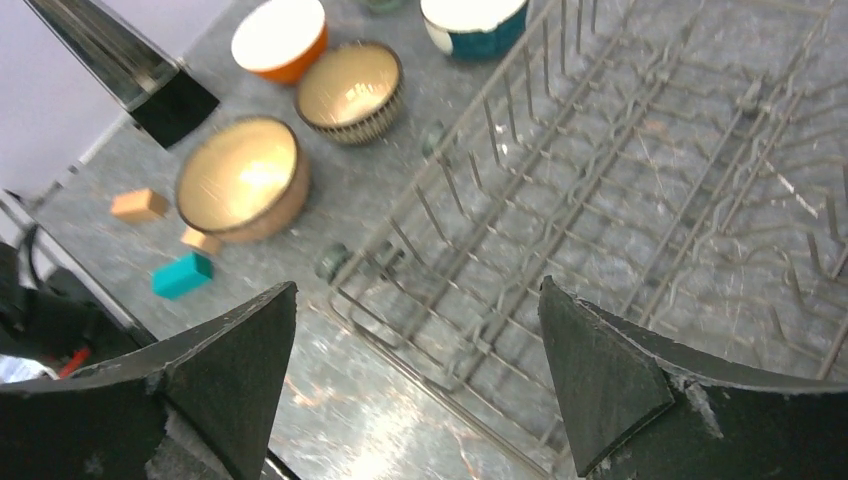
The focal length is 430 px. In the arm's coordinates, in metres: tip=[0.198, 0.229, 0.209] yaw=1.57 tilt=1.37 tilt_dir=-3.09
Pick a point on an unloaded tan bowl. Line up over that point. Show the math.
Unloaded tan bowl: pixel (242, 182)
Where the gripper would land: (491, 383)
Gap right in the picture ≈ -0.236 m
Gap up in the picture ≈ 0.204 m
Picture right, in the arm's axes = (cos(yaw), sin(yaw)) = (cos(1.57), sin(1.57)) = (0.001, 1.000)
Picture up, in the arm's axes = (-sin(yaw), cos(yaw)) = (-1.000, 0.001)
Move = gap right × picture right + gap up × picture up = -0.236 × (0.001, 1.000) + 0.204 × (-1.000, 0.001) = (-0.204, -0.236) m
Goal = tip + move = (0.198, 0.229) + (-0.204, -0.236) = (-0.006, -0.007) m
Length of the move = √((-0.204)² + (-0.236)²) = 0.312 m
Lined up before moving (within 0.02 m)? 0.312 ≥ 0.02, so no
